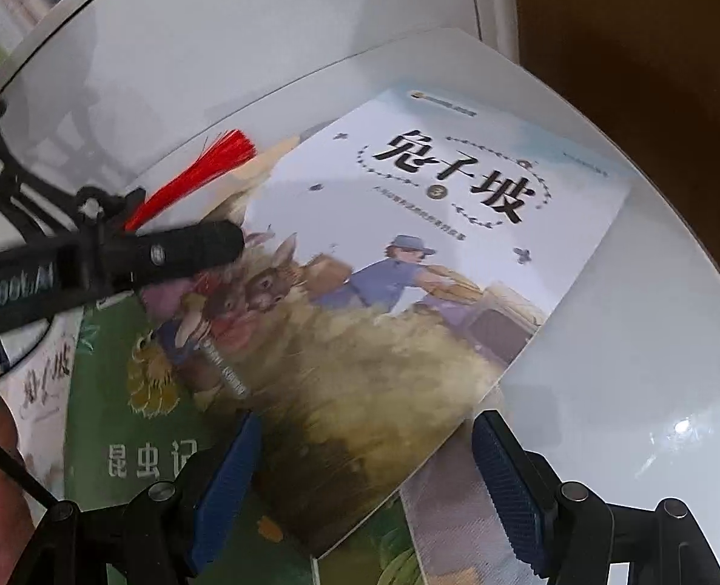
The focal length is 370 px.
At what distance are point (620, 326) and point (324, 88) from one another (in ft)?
0.843

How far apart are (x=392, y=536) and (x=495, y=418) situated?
5.2 cm

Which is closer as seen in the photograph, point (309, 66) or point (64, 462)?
point (64, 462)

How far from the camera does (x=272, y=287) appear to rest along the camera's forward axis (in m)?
0.157

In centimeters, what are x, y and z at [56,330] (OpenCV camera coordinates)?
(-24.7, 2.5, 22.8)

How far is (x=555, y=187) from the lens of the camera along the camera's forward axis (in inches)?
6.43

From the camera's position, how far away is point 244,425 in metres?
0.104

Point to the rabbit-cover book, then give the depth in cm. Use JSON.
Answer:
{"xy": [407, 278], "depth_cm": 15.1}

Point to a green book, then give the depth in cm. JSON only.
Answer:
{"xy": [134, 436], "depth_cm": 14.8}

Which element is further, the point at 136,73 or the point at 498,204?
the point at 136,73

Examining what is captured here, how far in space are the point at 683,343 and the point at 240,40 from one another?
0.345 metres

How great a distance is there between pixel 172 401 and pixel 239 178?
0.149 m

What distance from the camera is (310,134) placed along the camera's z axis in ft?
0.767

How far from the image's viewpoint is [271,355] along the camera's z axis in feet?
0.461

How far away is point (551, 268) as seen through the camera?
145 mm

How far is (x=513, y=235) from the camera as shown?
157 mm

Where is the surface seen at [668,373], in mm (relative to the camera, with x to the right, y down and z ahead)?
(125, 30, 110)

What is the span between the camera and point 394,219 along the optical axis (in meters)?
0.170

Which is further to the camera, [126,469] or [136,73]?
[136,73]

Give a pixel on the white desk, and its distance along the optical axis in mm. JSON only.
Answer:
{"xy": [662, 436], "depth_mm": 100}
